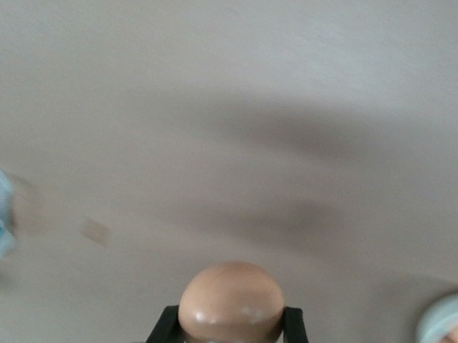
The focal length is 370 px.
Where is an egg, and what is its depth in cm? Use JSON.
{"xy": [231, 308], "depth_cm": 13.7}
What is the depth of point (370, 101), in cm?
31.4
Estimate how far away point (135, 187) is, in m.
0.370
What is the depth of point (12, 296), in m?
0.433
